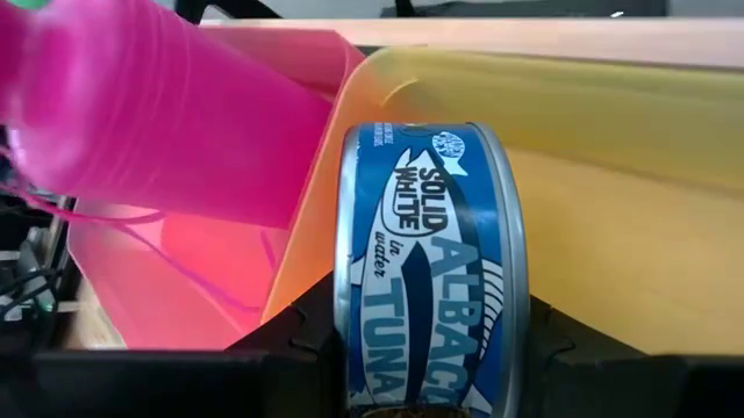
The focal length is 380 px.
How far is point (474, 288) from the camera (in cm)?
6.5
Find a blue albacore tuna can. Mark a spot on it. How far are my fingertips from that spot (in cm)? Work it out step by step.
Where the fingertips would meet: at (410, 275), depth ≈ 10.9 cm
Blue albacore tuna can: at (433, 301), depth ≈ 6.5 cm
Ahead = object depth - fingertip depth = 6.5 - 10.9 = -4.4 cm
Right of the fingertips ≈ 0.0 cm
Down from the fingertips ≈ -0.3 cm
Distance = √(ahead² + right² + down²) = √((-4.4)² + 0.0² + (-0.3)²) = 4.4 cm
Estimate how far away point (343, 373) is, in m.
0.069
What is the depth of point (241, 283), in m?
0.274
